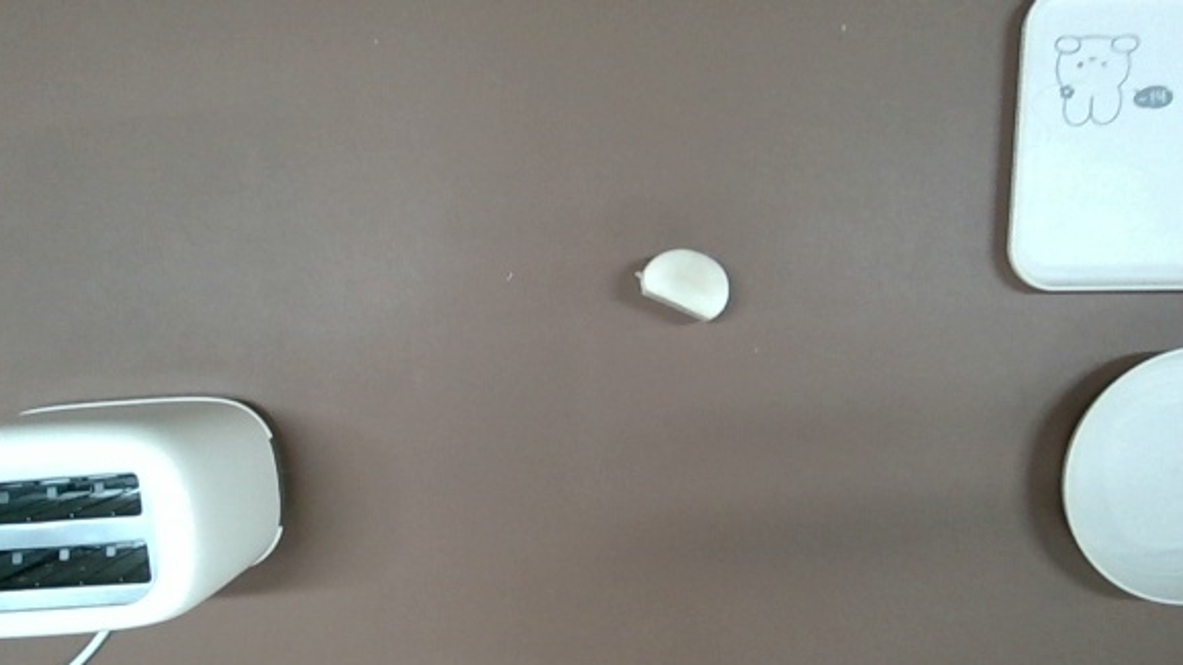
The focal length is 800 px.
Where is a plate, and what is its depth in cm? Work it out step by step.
Position in the image: (1126, 447)
Edge pixels: (1122, 375), (1122, 588)
Size in the image = 588 − 375 = 213 px
Physical size ≈ 16.6 cm
Distance = focal length × physical size / size in the image = 800 × 16.6 / 213 = 62.3 cm
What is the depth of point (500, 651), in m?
0.648
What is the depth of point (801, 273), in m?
0.607
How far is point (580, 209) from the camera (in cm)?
60.4
